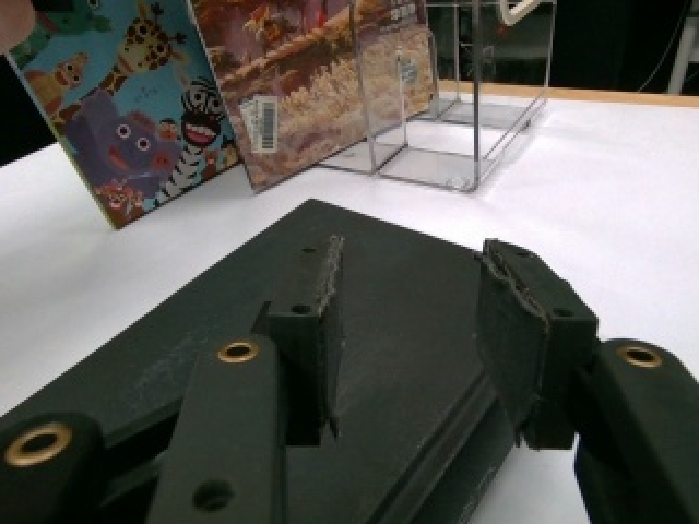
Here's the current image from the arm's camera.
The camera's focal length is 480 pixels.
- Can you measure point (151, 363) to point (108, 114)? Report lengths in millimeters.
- Looks like 218 mm.
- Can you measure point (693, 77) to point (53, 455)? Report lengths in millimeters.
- Looks like 2165 mm.
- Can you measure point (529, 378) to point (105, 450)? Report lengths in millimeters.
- Looks like 63 mm.
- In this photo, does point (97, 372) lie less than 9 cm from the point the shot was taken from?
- no
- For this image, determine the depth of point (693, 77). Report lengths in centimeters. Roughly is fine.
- The depth is 165 cm.
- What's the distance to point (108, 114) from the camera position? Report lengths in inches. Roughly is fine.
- Its depth is about 13 in.
